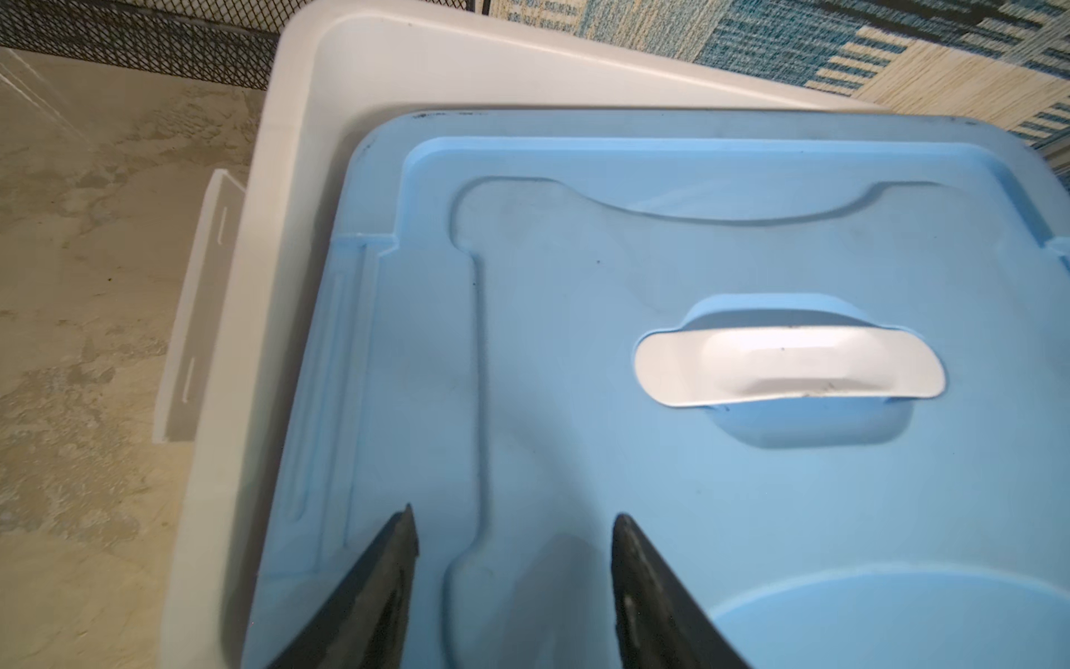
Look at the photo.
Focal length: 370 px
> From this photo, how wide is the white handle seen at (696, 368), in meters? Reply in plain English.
The true width of the white handle seen at (696, 368) is 0.025 meters.
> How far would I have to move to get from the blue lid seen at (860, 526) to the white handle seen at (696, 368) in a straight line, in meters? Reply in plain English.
The vector from the blue lid seen at (860, 526) to the white handle seen at (696, 368) has a length of 0.062 meters.
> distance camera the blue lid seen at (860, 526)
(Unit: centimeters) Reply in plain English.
The blue lid seen at (860, 526) has a depth from the camera of 11.3 centimeters.
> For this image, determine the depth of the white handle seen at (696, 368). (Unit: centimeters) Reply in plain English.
The camera sees the white handle seen at (696, 368) at a depth of 12.6 centimeters.
